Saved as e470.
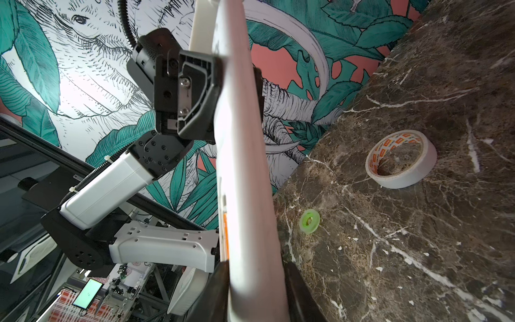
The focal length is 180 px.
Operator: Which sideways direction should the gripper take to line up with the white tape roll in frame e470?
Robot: right
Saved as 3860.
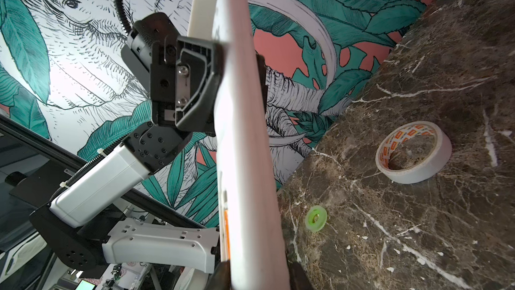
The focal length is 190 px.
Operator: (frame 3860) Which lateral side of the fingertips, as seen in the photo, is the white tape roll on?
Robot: right
